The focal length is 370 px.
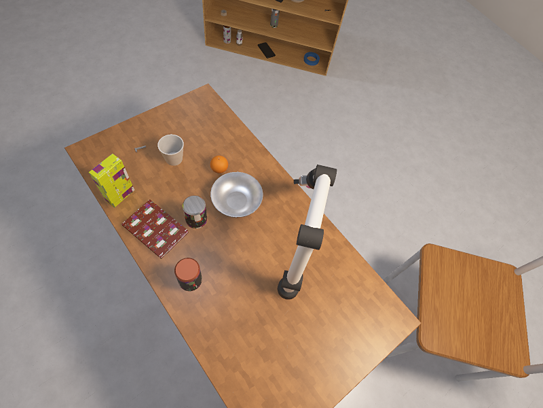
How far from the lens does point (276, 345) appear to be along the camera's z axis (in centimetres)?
111.4

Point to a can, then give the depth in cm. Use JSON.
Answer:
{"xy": [195, 211], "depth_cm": 117.8}

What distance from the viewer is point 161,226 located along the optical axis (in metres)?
1.246

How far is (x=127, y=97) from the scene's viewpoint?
2.342 metres

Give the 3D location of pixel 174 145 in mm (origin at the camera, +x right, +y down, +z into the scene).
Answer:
(-366, -218, 1381)

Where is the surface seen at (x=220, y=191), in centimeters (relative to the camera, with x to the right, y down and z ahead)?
(-18.3, -4.5, 133.2)

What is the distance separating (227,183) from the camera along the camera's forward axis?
1.346 metres

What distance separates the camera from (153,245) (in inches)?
47.64

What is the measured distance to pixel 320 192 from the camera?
0.984 metres

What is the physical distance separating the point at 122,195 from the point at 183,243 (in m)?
0.274

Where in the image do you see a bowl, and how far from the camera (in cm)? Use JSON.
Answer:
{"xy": [236, 194], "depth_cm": 134.4}

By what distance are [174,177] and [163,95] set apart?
1.234 meters

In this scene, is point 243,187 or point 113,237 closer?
point 243,187

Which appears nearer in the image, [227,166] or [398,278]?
[227,166]

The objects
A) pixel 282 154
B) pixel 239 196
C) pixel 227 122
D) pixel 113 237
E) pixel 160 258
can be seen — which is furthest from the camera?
pixel 282 154

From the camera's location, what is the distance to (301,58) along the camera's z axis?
266.7cm

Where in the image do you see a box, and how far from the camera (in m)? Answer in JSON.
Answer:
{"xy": [112, 180], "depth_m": 1.176}

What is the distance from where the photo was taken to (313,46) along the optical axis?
96.15 inches

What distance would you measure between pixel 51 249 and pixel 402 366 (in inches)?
70.91

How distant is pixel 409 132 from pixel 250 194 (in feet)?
5.067
